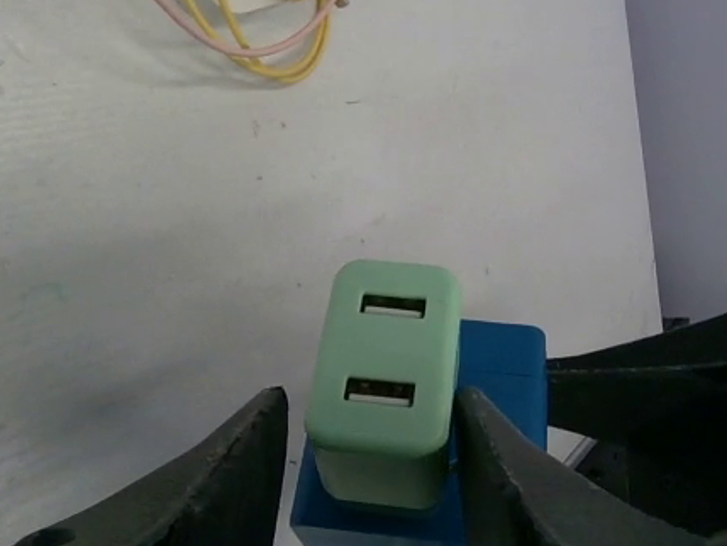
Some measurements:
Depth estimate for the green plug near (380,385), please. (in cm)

Along the camera's viewing axis, the green plug near (380,385) is 12.4 centimeters out.

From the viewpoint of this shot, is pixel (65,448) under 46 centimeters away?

Yes

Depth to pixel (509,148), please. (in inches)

The range from the camera to pixel (509,148) is 17.0 inches.

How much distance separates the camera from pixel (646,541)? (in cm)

The z-distance from the camera to pixel (646,541) is 6.5 centimeters.

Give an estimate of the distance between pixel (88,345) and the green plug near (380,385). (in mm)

The Euclidean distance from pixel (88,345) to the green plug near (380,385) measures 135 millimeters.

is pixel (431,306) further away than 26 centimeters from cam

No

